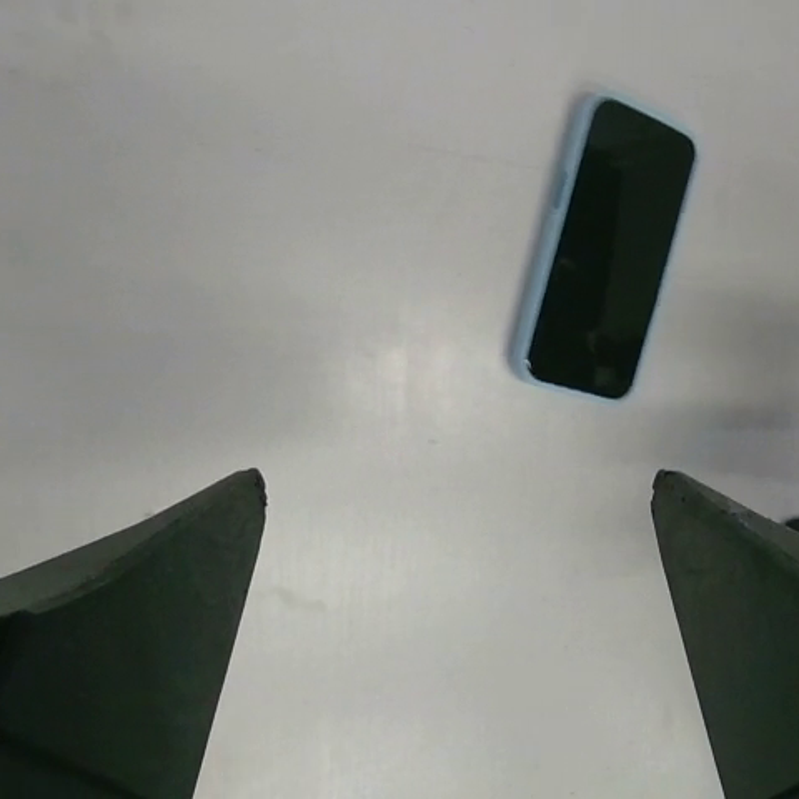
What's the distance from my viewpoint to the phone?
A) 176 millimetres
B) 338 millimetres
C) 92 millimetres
B
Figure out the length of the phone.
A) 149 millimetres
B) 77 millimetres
A
